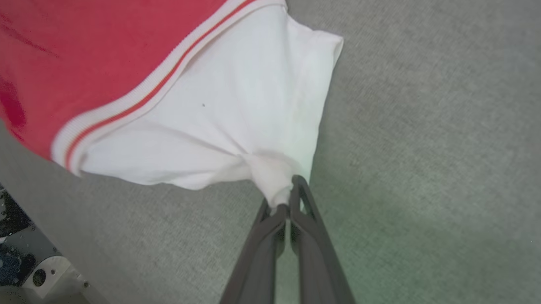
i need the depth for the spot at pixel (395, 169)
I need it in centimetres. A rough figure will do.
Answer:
14 cm
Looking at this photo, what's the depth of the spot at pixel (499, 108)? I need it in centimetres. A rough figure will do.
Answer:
14 cm
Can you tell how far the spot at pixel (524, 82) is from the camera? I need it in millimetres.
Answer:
129 mm
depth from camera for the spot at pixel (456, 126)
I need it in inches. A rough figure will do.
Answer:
5 in
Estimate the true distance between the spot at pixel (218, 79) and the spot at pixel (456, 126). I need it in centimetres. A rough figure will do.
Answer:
14 cm
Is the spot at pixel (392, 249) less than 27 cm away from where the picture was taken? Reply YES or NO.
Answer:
YES
